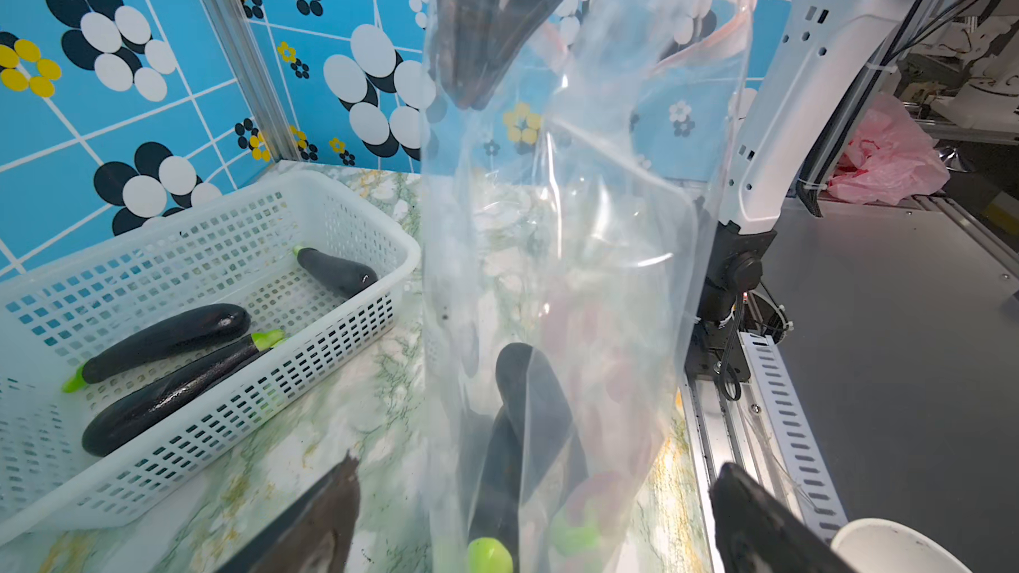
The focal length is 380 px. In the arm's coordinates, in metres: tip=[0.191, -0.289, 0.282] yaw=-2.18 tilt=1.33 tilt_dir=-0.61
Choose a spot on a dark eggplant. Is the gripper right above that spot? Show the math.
Dark eggplant: pixel (341, 275)
Where the gripper would land: below the image
Error right in the image ≈ -0.228 m
Error up in the image ≈ 0.304 m
Image right, in the arm's axes = (cos(yaw), sin(yaw)) = (cos(-2.18), sin(-2.18)) = (-0.572, -0.820)
Image up, in the arm's axes = (-sin(yaw), cos(yaw)) = (0.820, -0.572)
Move = error right * image right + error up * image up = -0.228 * (-0.572, -0.820) + 0.304 * (0.820, -0.572) = (0.380, 0.013) m
New position = tip + move = (0.191, -0.289) + (0.380, 0.013) = (0.571, -0.276) m
Length of the move = sqrt(0.380^2 + 0.013^2) = 0.380 m
Lined up (within 0.02 m)? 0.380 >= 0.02, so no
